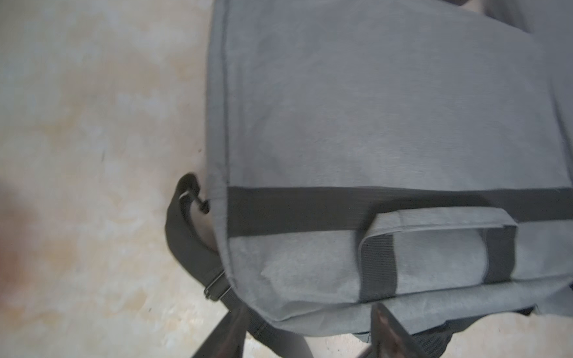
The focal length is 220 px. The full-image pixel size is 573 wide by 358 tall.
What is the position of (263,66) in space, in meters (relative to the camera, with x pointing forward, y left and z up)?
(0.188, 0.018, 0.088)

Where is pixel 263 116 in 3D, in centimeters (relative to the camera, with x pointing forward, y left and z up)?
(18.0, 1.8, 4.7)

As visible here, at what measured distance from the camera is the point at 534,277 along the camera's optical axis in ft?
0.64

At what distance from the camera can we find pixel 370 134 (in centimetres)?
19.0

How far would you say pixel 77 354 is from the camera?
194 millimetres

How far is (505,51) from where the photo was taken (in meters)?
0.25

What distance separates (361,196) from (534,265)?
0.628 feet

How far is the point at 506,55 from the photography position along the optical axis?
0.25m

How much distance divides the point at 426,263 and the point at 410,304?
0.03 metres

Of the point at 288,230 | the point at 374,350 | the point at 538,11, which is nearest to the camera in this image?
the point at 374,350

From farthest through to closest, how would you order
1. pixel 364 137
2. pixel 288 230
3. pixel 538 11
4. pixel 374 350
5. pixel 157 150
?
pixel 538 11 → pixel 157 150 → pixel 364 137 → pixel 288 230 → pixel 374 350

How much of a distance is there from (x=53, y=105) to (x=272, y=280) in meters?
0.24

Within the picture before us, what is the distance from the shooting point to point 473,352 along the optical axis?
284 millimetres

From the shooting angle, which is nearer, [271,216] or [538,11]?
[271,216]

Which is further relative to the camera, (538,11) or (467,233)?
(538,11)

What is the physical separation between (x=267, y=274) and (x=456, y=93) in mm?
251

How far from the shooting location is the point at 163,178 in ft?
0.72

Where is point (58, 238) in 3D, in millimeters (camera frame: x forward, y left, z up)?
(199, 194, -48)

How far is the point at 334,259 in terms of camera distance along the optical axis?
160mm

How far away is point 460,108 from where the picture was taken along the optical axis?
21.8 centimetres

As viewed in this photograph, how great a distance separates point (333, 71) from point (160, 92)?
0.17 m

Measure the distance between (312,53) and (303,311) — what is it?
198 millimetres
